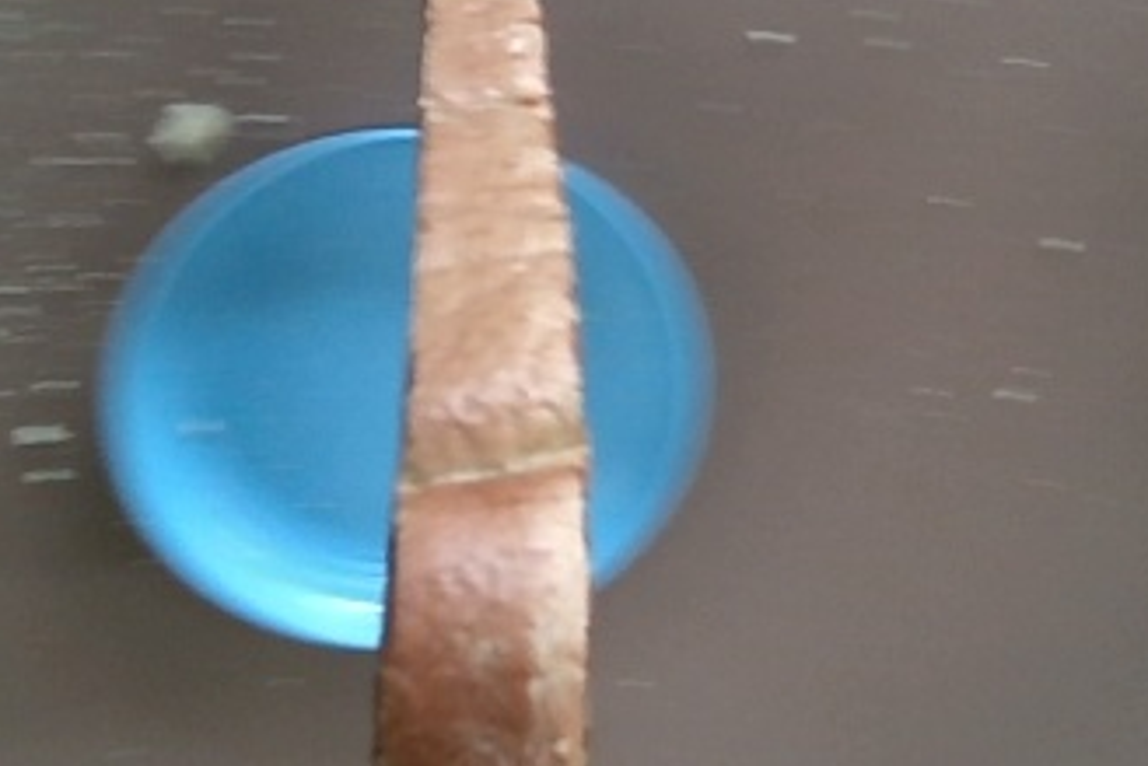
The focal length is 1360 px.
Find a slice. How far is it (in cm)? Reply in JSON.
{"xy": [481, 673], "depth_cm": 11.1}
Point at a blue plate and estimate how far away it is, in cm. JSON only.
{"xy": [257, 344], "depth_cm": 46.4}
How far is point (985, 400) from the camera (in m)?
0.535
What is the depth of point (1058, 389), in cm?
54.0
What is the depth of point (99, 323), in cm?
45.6
